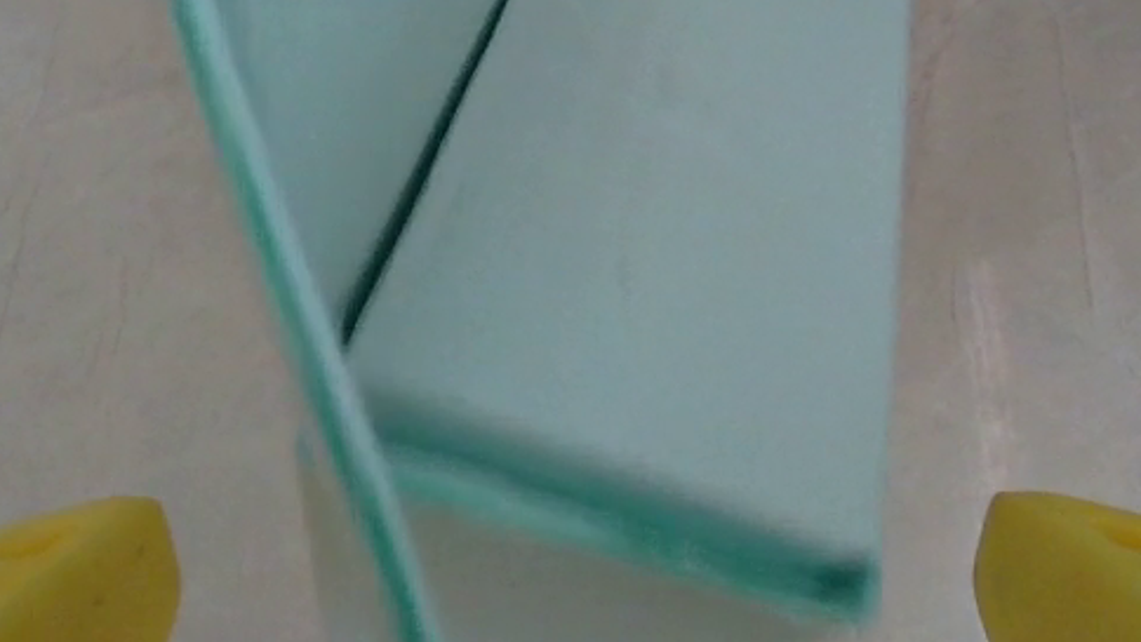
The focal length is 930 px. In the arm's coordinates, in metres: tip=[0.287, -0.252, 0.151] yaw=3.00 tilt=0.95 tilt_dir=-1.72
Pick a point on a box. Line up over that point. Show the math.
Box: pixel (626, 217)
Spot straight below the gripper: (575, 547)
Gap right in the image ≈ 0.004 m
Gap up in the image ≈ 0.020 m
Image right, in the arm's axes = (cos(yaw), sin(yaw)) = (cos(3.00), sin(3.00)) = (-0.990, 0.141)
Image up, in the arm's axes = (-sin(yaw), cos(yaw)) = (-0.141, -0.990)
Move = gap right * image right + gap up * image up = 0.004 * (-0.990, 0.141) + 0.020 * (-0.141, -0.990) = (-0.007, -0.019) m
Target = tip + move = (0.287, -0.252) + (-0.007, -0.019) = (0.280, -0.271) m
Length of the move = sqrt((-0.007)^2 + (-0.019)^2) = 0.02025 m
Already lined up (within 0.02 m)? 0.02025 >= 0.02, so no
